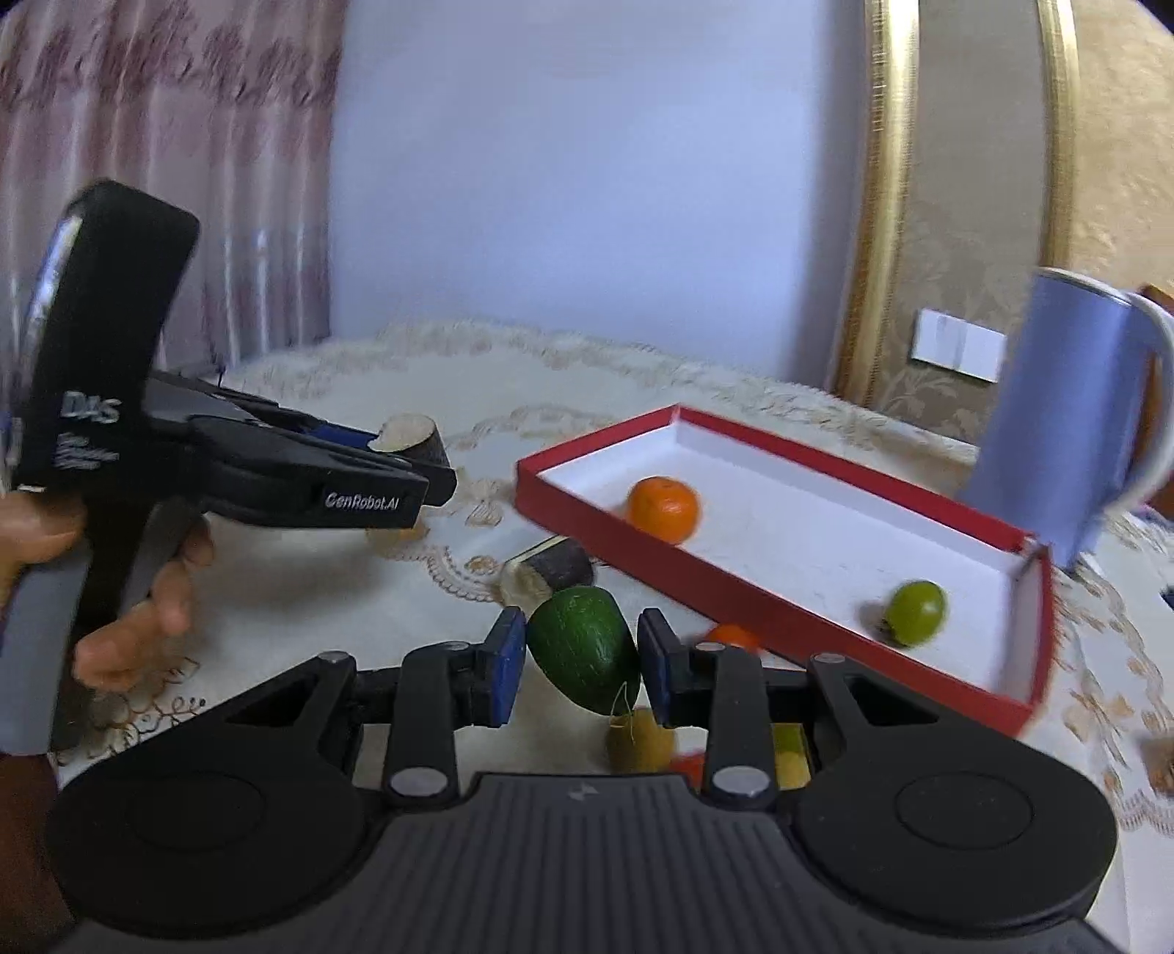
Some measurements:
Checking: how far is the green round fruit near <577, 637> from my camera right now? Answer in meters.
0.125 meters
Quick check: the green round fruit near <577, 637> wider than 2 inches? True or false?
false
